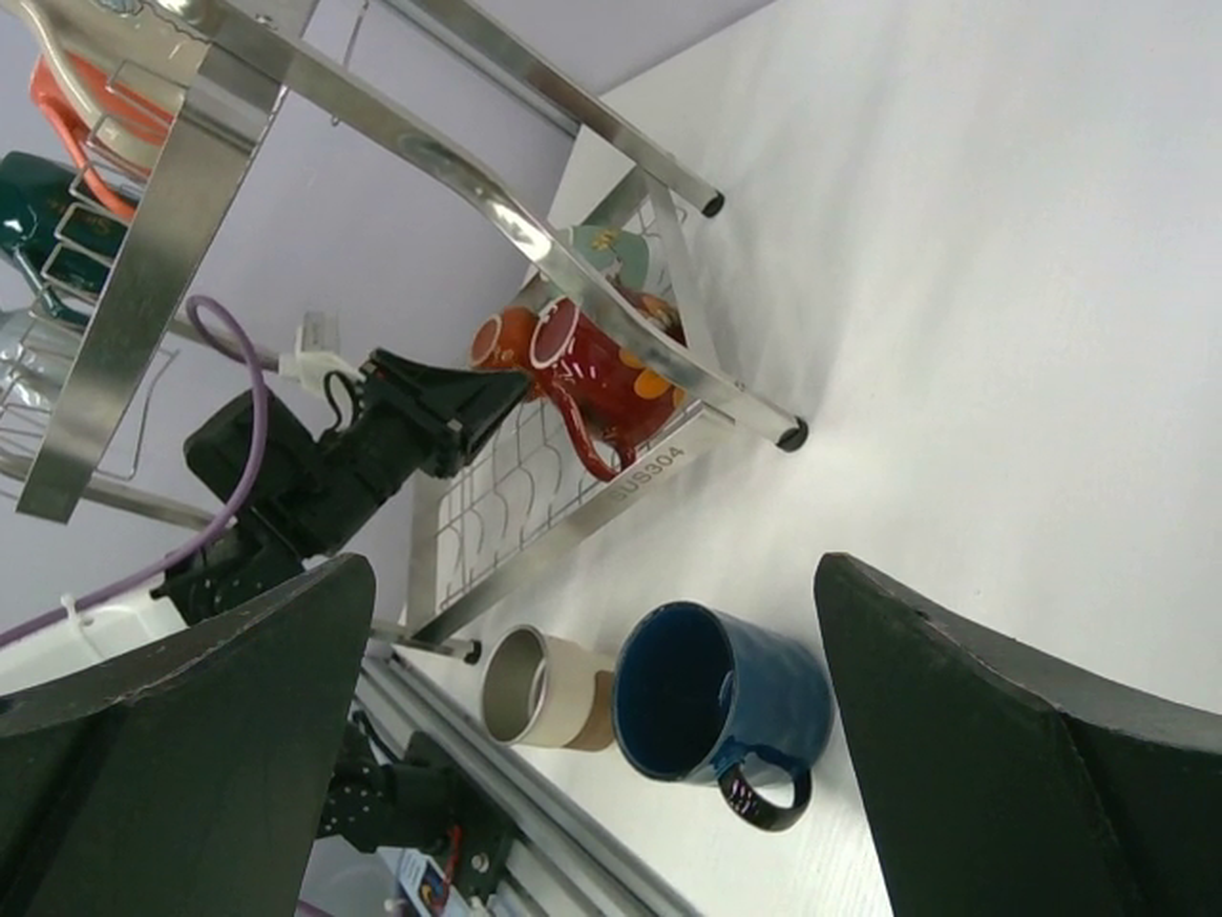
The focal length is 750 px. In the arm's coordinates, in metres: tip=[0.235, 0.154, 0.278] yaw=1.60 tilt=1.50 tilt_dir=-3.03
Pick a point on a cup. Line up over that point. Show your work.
Cup: pixel (545, 698)
Spot straight below the gripper: (1103, 764)
Offset right in the picture ≈ -0.270 m
Offset up in the picture ≈ 0.072 m
Picture right, in the arm's axes = (cos(yaw), sin(yaw)) = (cos(1.60), sin(1.60)) = (-0.029, 1.000)
Picture up, in the arm's axes = (-sin(yaw), cos(yaw)) = (-1.000, -0.029)
Move = offset right × picture right + offset up × picture up = -0.270 × (-0.029, 1.000) + 0.072 × (-1.000, -0.029) = (-0.064, -0.272) m
Goal = tip + move = (0.235, 0.154) + (-0.064, -0.272) = (0.171, -0.118) m
Length of the move = √((-0.064)² + (-0.272)²) = 0.279 m
Lined up before the move (within 0.02 m)? 0.279 ≥ 0.02, so no
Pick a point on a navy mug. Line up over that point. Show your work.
Navy mug: pixel (680, 726)
Spot straight below the gripper: (1103, 764)
Offset right in the picture ≈ -0.196 m
Offset up in the picture ≈ 0.047 m
Picture right, in the arm's axes = (cos(yaw), sin(yaw)) = (cos(1.60), sin(1.60)) = (-0.029, 1.000)
Picture up, in the arm's axes = (-sin(yaw), cos(yaw)) = (-1.000, -0.029)
Move = offset right × picture right + offset up × picture up = -0.196 × (-0.029, 1.000) + 0.047 × (-1.000, -0.029) = (-0.041, -0.197) m
Goal = tip + move = (0.235, 0.154) + (-0.041, -0.197) = (0.194, -0.043) m
Length of the move = √((-0.041)² + (-0.197)²) = 0.201 m
Lined up before the move (within 0.02 m)? 0.201 ≥ 0.02, so no
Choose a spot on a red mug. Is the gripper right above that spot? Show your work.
Red mug: pixel (608, 396)
Spot straight below the gripper: (1103, 764)
Offset right in the picture ≈ -0.186 m
Offset up in the picture ≈ 0.248 m
Picture right, in the arm's axes = (cos(yaw), sin(yaw)) = (cos(1.60), sin(1.60)) = (-0.029, 1.000)
Picture up, in the arm's axes = (-sin(yaw), cos(yaw)) = (-1.000, -0.029)
Move = offset right × picture right + offset up × picture up = -0.186 × (-0.029, 1.000) + 0.248 × (-1.000, -0.029) = (-0.243, -0.193) m
Goal = tip + move = (0.235, 0.154) + (-0.243, -0.193) = (-0.008, -0.039) m
Length of the move = √((-0.243)² + (-0.193)²) = 0.310 m
Lined up (within 0.02 m)? 0.310 ≥ 0.02, so no
